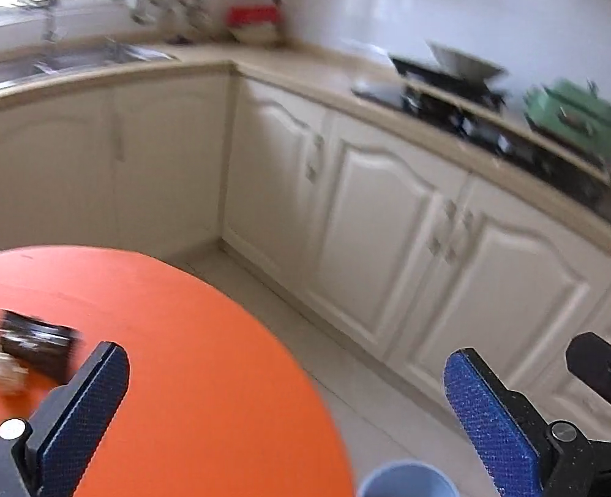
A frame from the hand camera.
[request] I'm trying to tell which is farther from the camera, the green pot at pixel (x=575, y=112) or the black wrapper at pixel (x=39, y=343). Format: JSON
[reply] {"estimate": "green pot"}
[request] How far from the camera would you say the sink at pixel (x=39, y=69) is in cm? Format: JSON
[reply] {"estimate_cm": 89.0}
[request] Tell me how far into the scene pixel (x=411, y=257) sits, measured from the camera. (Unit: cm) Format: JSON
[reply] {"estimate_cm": 110.1}
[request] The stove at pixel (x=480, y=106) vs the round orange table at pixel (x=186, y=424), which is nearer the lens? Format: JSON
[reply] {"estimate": "round orange table"}
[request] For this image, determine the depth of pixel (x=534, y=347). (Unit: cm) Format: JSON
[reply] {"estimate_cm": 91.9}
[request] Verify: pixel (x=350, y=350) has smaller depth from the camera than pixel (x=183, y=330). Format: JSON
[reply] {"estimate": false}
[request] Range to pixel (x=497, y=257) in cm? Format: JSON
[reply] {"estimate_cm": 92.3}
